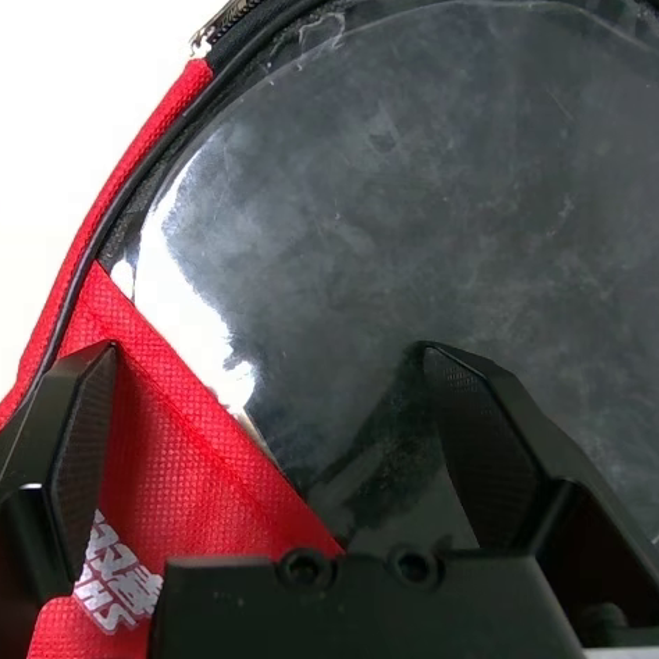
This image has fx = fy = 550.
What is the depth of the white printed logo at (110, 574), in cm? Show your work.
Physical size ~ 1.8 cm
Opposite edges: (80, 604), (134, 553)
Apparent size = sqrt((134 - 80)**2 + (604 - 553)**2) = 74 px
Depth = focal length * physical size / apparent size = 550 * 1.8 / 74 = 13.4 cm
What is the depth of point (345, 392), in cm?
14.1
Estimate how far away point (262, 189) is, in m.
0.136
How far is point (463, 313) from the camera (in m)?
0.144
